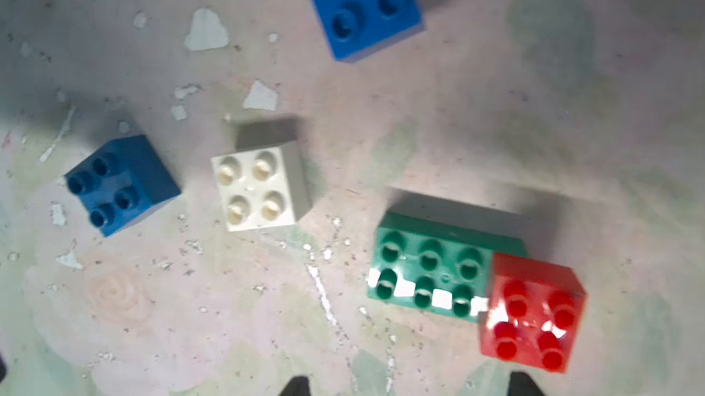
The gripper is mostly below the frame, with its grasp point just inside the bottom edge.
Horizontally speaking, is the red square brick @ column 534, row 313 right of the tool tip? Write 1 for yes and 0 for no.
1

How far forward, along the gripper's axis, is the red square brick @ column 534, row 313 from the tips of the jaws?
3.9 cm

